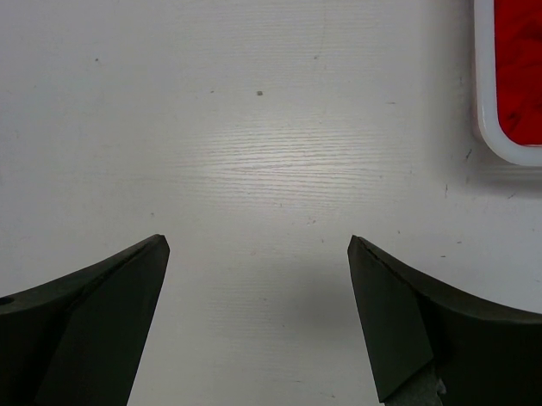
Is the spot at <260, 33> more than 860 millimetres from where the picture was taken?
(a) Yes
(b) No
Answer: (b) No
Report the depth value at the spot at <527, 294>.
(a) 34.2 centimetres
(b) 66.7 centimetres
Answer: (a) 34.2 centimetres
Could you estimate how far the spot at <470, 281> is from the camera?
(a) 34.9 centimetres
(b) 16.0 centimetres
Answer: (a) 34.9 centimetres
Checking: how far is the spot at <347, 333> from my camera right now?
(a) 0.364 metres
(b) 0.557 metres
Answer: (a) 0.364 metres
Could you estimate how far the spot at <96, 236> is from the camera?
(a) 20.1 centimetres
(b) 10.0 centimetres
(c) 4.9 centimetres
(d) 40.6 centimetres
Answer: (d) 40.6 centimetres
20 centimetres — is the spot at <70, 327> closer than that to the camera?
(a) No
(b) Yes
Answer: (b) Yes
